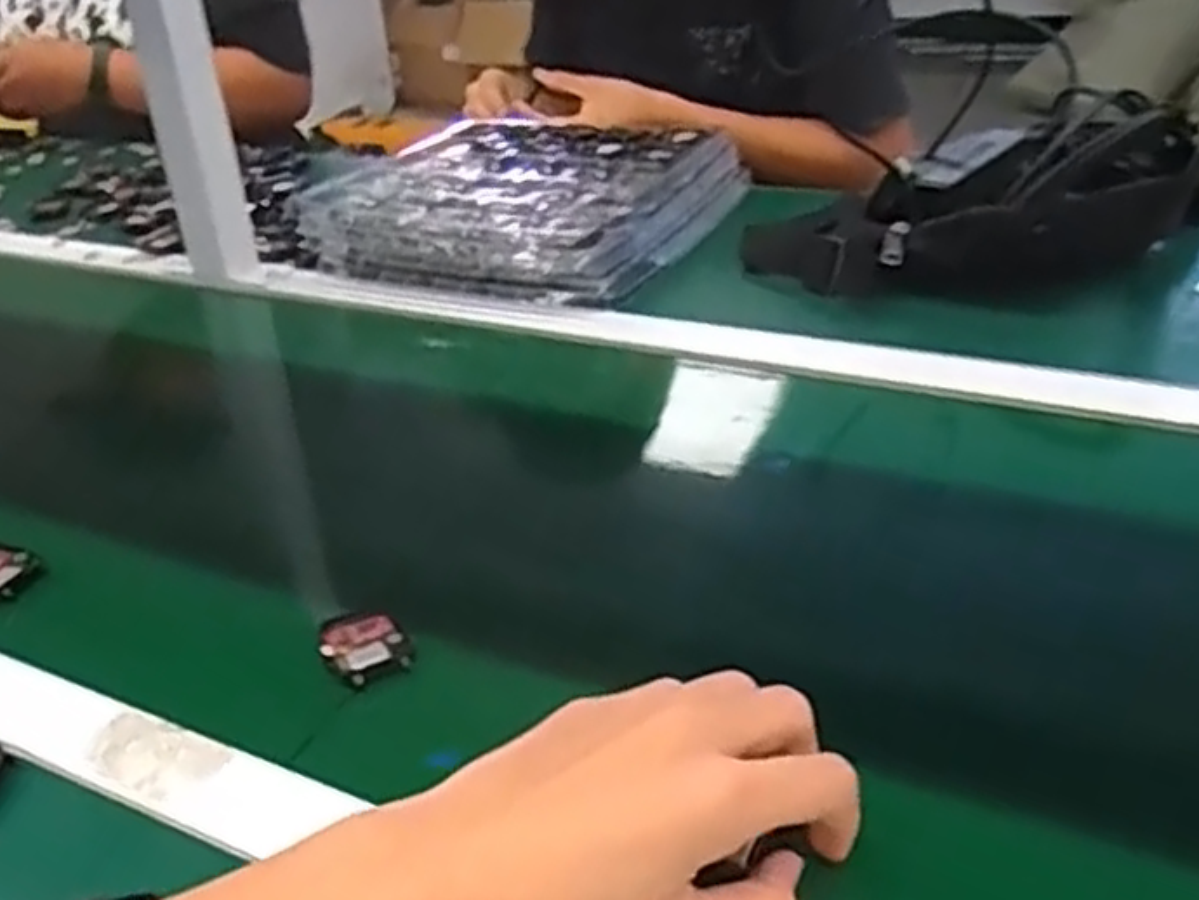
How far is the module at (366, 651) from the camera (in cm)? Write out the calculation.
Edges: (318, 651), (414, 651)
Physical size ≈ 4.4 cm
Size in the image = 414 − 318 = 96 px
Focal length ≈ 1160 px
Distance from the camera = focal length × physical size ÷ size in the image = 1160 × 4.4 ÷ 96 = 53.2 cm
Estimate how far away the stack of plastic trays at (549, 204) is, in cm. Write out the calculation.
Edges: (295, 195), (718, 224)
Physical size ≈ 35.5 cm
Size in the image = √((718 − 295)² + (224 − 195)²) = 424 px
Distance from the camera = focal length × physical size ÷ size in the image = 1160 × 35.5 ÷ 424 = 97.1 cm
